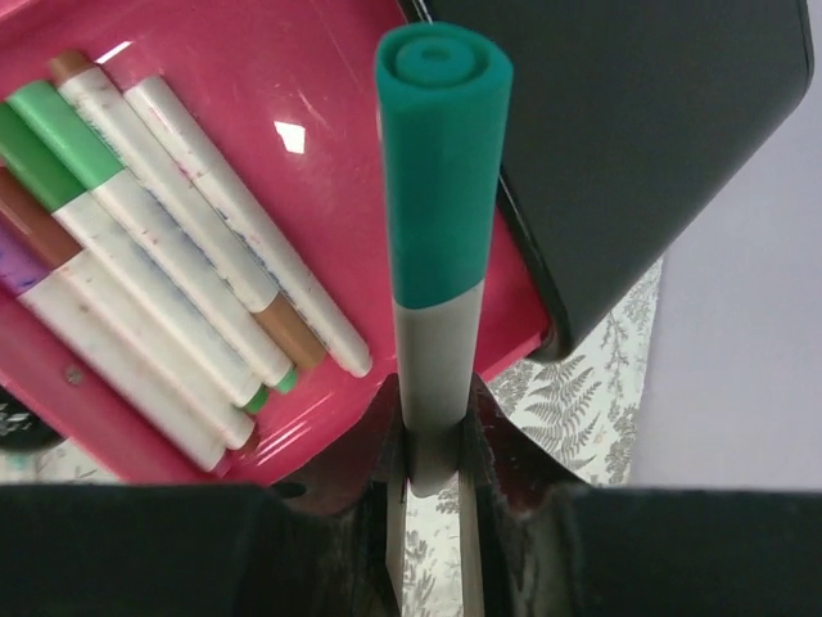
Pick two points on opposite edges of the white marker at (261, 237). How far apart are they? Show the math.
Physical size ≈ 12.1 cm
Endpoints: (139, 84), (369, 371)
Size in pixels = sqrt((369 - 139)^2 + (371 - 84)^2) = 368 px
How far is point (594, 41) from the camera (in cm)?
17.7
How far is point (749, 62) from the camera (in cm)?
22.6
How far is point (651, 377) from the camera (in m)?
0.543
